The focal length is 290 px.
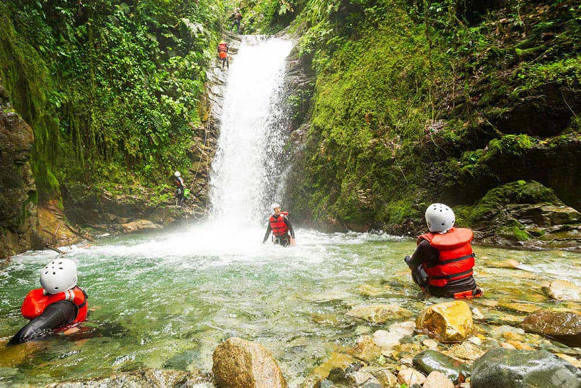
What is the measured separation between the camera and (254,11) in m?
21.0

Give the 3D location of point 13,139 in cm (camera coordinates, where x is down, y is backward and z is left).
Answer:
(-111, -582, 564)

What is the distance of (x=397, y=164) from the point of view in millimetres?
7582

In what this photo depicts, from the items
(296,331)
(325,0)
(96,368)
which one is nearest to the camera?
(96,368)

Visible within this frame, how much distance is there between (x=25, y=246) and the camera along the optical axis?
6.68 meters

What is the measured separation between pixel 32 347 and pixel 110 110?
9.49m

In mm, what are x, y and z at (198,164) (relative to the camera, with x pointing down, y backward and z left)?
(-1293, -12461, 3994)

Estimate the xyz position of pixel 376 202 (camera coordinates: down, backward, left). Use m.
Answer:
(0.24, -7.94, -2.38)

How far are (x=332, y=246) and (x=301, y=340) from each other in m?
4.66

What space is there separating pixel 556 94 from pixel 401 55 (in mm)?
4127

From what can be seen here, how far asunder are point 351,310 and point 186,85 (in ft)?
39.8

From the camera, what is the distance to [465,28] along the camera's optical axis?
23.6 feet

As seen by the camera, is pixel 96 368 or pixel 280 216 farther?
pixel 280 216

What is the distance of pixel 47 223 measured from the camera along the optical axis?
7969mm

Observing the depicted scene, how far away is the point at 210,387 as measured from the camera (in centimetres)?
198

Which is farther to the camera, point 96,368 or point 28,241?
point 28,241

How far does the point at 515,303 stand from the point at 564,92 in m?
4.58

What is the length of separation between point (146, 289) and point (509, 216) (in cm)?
669

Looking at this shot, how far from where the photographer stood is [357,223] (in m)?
8.34

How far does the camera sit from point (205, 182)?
495 inches

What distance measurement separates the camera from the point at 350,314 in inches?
120

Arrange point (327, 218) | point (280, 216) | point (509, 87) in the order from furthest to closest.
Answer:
1. point (327, 218)
2. point (280, 216)
3. point (509, 87)

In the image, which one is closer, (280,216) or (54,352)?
(54,352)
